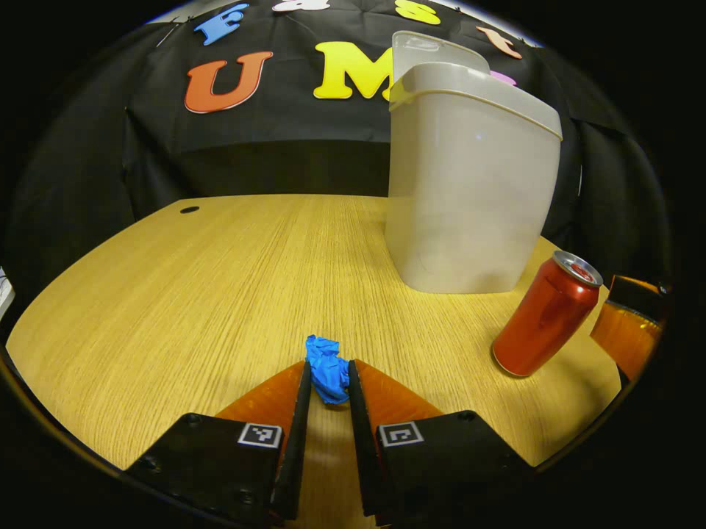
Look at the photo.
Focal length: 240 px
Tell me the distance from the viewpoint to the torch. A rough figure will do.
I can't see the torch here.
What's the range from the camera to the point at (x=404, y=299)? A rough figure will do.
Somewhere near 0.24 metres.
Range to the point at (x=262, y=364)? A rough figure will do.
Depth: 0.15 metres.
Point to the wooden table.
(x=216, y=294)
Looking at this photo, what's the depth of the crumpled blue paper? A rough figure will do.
About 0.13 metres.
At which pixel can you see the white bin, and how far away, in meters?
(x=470, y=191), 0.19 metres
